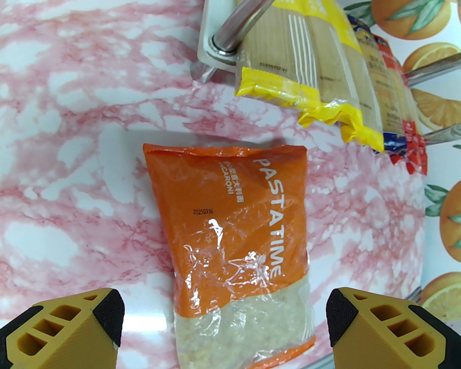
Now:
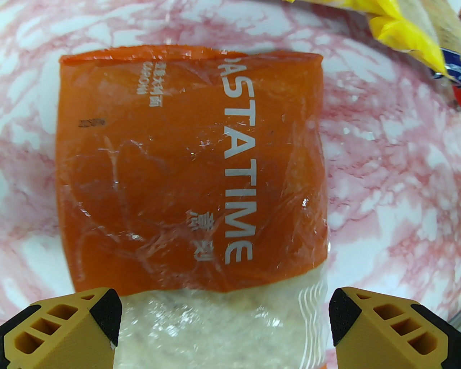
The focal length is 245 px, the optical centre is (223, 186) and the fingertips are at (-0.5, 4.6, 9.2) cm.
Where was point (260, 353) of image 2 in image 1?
[280, 331]
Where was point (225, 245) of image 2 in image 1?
[270, 269]
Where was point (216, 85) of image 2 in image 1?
[266, 187]
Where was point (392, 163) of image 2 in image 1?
[339, 205]
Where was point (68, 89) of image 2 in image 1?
[172, 183]
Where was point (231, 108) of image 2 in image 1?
[274, 200]
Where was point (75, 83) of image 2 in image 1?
[176, 178]
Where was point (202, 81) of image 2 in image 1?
[257, 182]
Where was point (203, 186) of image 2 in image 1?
[261, 241]
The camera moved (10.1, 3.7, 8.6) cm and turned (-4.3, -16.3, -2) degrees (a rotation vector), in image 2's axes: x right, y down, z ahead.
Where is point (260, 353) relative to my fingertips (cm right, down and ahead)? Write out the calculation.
Match in image 1: (280, 331)
Lens distortion: too large to triangulate
Depth ≈ 13.7 cm
Right of the camera ≈ 2.5 cm
Down from the camera ≈ 11.7 cm
From the fingertips = (right, down, depth) − fingertips = (2.5, 11.7, 13.7) − (-0.5, 4.6, 9.2) = (3.0, 7.1, 4.5) cm
If I closed now, would that point be between the fingertips? no
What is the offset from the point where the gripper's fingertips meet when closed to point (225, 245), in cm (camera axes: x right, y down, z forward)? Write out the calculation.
Match in image 1: (270, 269)
Lens distortion: small
With the camera's turn undone = (270, 269) rotated by (4.3, 16.3, 2) degrees = (344, 259)
Parallax in x = 344 − 225 = 119 px
Pixels from centre = 344 − 223 = 121 px
Depth = (focal length × move right − pixels from centre × move ahead) / parallax = (245 × 10.1 − 121 × 8.6) / 119 = (2474.5 − 1040.6) / 119 = 1433.9 / 119 = 12.0 cm
Right of the camera = (x − centre x) × depth / focal length = (225 − 223) × 12.0 / 245 = 0.1 cm
Down from the camera = (y − centre y) × depth / focal length = (245 − 186) × 12.0 / 245 = 2.9 cm
From the fingertips = (right, down, depth) − fingertips = (0.1, 2.9, 12.0) − (-0.5, 4.6, 9.2) = (0.6, -1.7, 2.8) cm
If I closed now, would that point be between the fingertips? no
